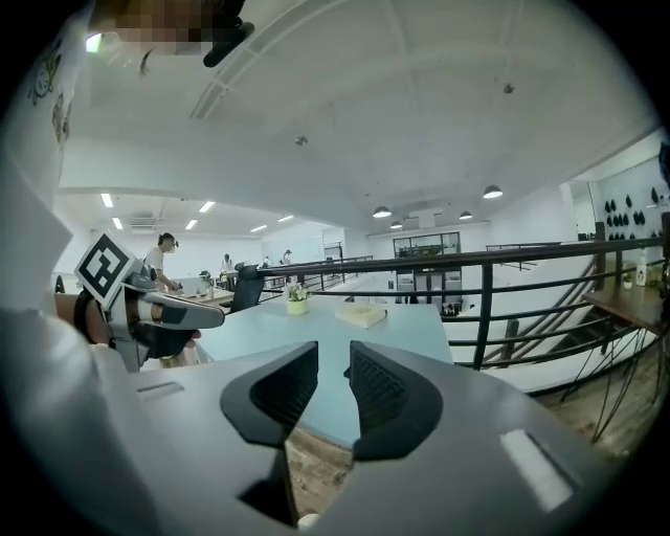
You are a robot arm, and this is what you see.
### Which one is more in the foreground, the spot at (283, 363) or the table near (313, 320)?
spot at (283, 363)

### Quick one: depth of the spot at (355, 326) in m? No need to be exact. Leave out the unit.
0.7

### Check: the spot at (447, 192) nearer than 3.1 m to camera? (Y/N)
N

### quick q: the spot at (240, 193) under 5 m from the cam? (Y/N)
Y

### what is distance of the spot at (195, 221) to the camera
I need it in m. No need to be exact. Leave out the unit.
4.3

### Quick one: depth of the spot at (236, 308) in m? No need to be exact. Leave out the unit.
1.5

### what is distance of the spot at (308, 200) to the camera
I need it in m. No need to be exact. Leave out the unit.
3.4

### Judging from the image, how far is the spot at (240, 193) from the table near (313, 320) in m? No need to be exact. Leave out the unit.
2.5

